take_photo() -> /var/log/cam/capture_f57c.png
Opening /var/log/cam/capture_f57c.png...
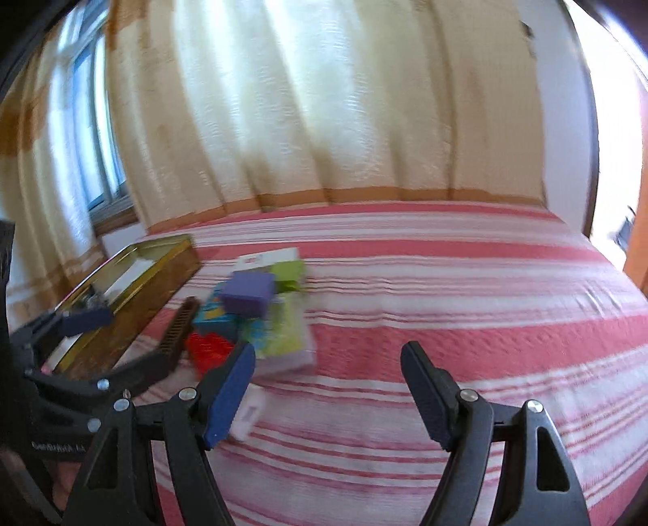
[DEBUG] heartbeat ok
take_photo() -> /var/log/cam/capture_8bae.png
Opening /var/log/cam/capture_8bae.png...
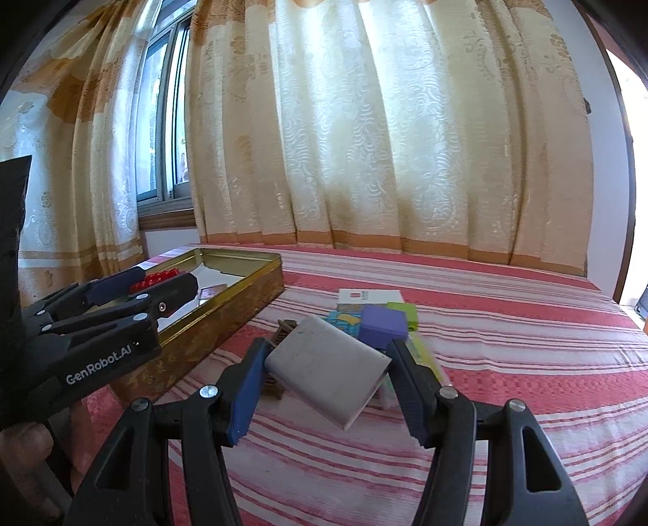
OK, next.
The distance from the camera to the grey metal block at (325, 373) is 9.8cm.
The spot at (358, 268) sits 44.8cm from the camera.
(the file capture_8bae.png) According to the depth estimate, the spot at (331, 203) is 55.3cm from the camera.
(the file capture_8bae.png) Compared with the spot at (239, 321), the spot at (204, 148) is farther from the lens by 28.2cm.
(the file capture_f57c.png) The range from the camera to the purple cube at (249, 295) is 18.0cm.
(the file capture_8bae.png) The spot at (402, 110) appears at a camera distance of 41.4cm.
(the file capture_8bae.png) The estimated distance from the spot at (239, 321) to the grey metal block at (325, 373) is 20.1cm.
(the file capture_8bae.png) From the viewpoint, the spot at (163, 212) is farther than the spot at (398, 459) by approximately 65.7cm.
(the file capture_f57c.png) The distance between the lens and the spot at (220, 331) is 18.7cm.
